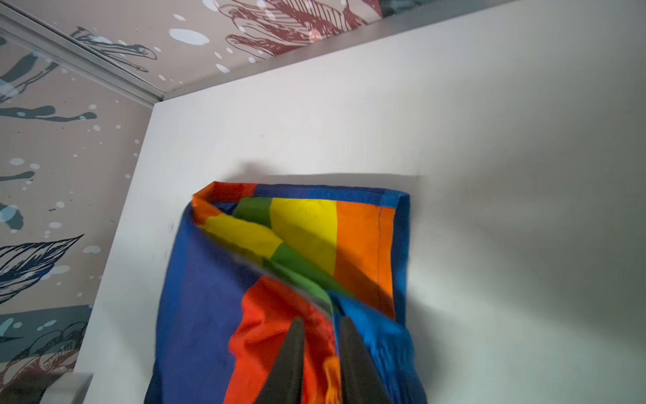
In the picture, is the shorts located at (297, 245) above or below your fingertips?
above
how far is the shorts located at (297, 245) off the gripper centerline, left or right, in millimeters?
19 millimeters left
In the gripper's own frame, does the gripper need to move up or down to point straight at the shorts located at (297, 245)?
down
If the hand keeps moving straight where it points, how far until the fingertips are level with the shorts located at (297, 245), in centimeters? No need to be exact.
9 centimeters
